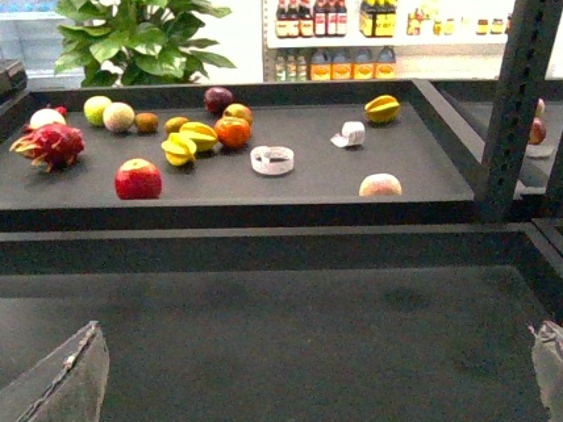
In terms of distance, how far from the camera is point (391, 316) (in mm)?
772

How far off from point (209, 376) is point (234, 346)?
2.41 inches

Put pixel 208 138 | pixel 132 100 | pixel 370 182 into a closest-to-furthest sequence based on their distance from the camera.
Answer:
pixel 370 182 → pixel 208 138 → pixel 132 100

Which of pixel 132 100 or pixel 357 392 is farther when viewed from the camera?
pixel 132 100

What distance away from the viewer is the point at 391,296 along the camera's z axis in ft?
2.659

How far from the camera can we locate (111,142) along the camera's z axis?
1.349m

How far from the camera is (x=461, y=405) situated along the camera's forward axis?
0.632 metres

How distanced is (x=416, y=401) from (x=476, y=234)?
33.9cm

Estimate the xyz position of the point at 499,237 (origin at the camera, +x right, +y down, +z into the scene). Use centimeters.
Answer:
(36.0, 4.4, 87.5)

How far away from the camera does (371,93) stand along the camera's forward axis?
65.46 inches

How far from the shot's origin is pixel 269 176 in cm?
118.5

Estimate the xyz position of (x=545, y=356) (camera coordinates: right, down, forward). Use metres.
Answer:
(0.049, 0.027, 0.097)

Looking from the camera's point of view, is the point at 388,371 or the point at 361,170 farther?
the point at 361,170

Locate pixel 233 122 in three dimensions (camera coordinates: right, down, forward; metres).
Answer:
(-0.121, -0.222, 1.323)

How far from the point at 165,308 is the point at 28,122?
986mm

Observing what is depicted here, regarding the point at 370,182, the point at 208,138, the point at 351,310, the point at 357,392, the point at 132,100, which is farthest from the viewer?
the point at 132,100

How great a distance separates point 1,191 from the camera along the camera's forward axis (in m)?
1.109

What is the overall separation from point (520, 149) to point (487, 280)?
22.0cm

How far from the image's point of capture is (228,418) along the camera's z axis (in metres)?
0.616

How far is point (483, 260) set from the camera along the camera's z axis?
0.890 meters

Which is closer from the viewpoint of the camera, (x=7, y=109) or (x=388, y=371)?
(x=388, y=371)

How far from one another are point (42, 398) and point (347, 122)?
1.337m

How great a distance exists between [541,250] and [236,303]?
1.594 ft
